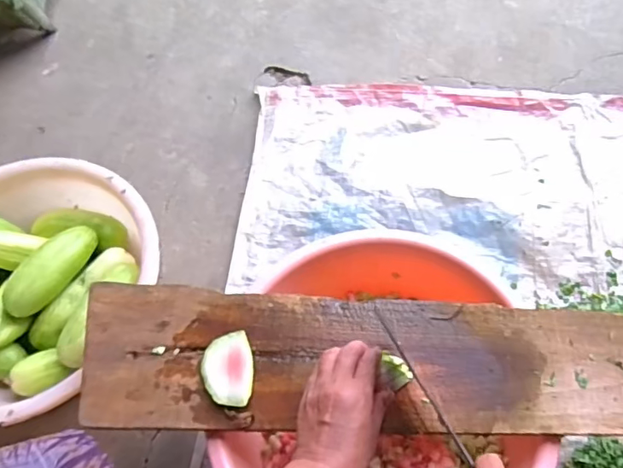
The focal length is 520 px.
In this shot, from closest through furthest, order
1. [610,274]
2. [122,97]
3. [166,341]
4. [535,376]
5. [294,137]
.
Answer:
[535,376] < [166,341] < [610,274] < [294,137] < [122,97]

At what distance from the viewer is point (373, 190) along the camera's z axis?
841 millimetres

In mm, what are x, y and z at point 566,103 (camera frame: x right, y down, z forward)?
(455, -233, 889)

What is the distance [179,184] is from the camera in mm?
916

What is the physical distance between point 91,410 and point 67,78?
73.2 cm

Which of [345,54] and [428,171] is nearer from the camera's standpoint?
[428,171]

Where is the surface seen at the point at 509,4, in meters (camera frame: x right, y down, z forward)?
(0.410, -0.475, 1.041)

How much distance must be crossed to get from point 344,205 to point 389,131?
0.176 meters

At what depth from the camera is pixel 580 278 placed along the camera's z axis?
746mm

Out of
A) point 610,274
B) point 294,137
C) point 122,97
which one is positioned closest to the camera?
point 610,274

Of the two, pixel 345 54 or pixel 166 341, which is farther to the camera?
pixel 345 54

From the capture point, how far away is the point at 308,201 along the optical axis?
33.57 inches

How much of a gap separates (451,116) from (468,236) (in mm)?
243

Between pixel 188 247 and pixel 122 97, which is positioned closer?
pixel 188 247

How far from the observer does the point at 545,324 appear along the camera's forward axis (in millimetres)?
567

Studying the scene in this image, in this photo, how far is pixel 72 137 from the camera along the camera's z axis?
0.996 meters

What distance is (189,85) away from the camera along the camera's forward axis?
101.3cm

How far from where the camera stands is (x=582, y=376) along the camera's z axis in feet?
1.763

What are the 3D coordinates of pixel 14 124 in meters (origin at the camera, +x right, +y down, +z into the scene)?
(-0.559, -0.208, 1.028)

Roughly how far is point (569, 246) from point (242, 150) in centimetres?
56.7

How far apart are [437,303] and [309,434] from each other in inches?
8.53

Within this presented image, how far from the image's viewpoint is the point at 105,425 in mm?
571

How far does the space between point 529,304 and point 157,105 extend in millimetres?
749
